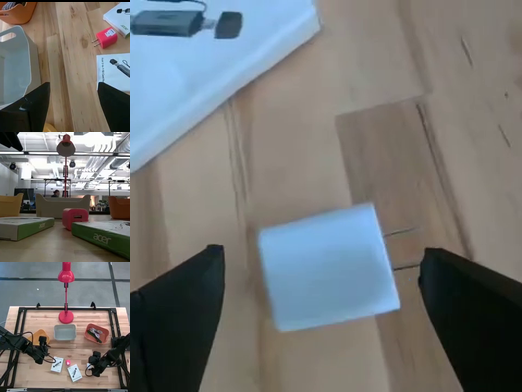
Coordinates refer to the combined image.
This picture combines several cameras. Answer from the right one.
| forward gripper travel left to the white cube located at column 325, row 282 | 9 mm |
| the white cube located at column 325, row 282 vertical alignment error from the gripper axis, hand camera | down: 15 mm |
